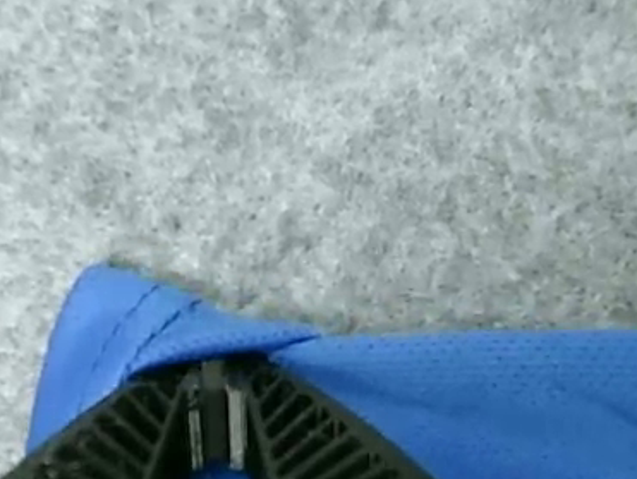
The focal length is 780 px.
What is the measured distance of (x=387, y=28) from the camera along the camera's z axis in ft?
0.393

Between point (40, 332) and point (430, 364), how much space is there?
0.198 feet

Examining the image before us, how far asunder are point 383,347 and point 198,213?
0.035 metres

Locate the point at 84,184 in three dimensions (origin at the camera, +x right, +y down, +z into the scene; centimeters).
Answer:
(-3.6, -0.8, 11.8)

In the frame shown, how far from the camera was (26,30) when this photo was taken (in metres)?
0.115

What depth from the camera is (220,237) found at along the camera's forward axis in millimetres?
121

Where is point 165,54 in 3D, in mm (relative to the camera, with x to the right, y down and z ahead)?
(-23, -28, 117)

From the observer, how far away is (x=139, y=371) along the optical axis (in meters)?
0.113

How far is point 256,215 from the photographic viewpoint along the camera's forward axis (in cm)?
12.1

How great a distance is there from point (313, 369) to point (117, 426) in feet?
0.101

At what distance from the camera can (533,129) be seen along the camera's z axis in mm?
123

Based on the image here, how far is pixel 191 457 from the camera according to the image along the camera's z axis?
114 millimetres

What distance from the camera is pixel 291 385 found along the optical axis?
4.41 inches

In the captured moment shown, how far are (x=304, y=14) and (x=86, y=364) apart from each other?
62mm

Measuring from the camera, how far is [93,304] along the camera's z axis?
0.380 ft

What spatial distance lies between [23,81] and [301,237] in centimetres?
4.9

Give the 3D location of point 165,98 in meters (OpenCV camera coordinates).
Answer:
(-0.023, -0.022, 0.118)
